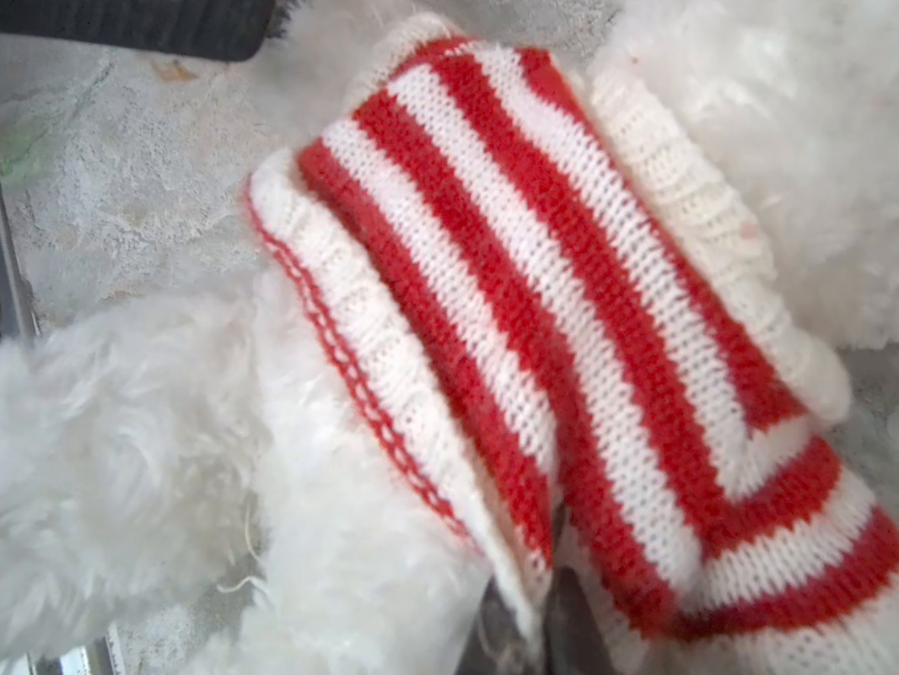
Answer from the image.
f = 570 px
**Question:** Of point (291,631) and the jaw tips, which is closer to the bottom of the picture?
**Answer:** Point (291,631).

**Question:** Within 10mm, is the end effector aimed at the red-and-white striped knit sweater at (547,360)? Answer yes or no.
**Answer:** No.

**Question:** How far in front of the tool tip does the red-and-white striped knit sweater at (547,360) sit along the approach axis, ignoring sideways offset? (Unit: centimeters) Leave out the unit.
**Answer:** 1.4

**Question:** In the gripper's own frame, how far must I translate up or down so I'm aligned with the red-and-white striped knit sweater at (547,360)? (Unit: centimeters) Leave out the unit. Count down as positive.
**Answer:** -3.5

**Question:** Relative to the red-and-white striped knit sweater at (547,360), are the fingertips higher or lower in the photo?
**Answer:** Lower.

